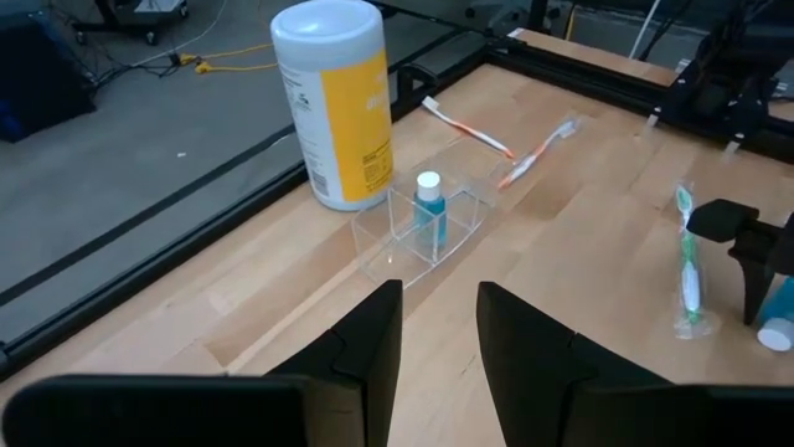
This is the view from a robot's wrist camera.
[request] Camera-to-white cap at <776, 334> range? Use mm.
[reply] 357 mm
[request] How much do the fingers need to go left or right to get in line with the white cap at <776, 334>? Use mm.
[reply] right: 326 mm
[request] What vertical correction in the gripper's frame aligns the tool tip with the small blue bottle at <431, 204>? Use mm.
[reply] down: 61 mm
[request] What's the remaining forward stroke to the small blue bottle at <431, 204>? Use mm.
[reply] 294 mm
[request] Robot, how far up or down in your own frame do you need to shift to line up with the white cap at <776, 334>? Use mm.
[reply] down: 157 mm
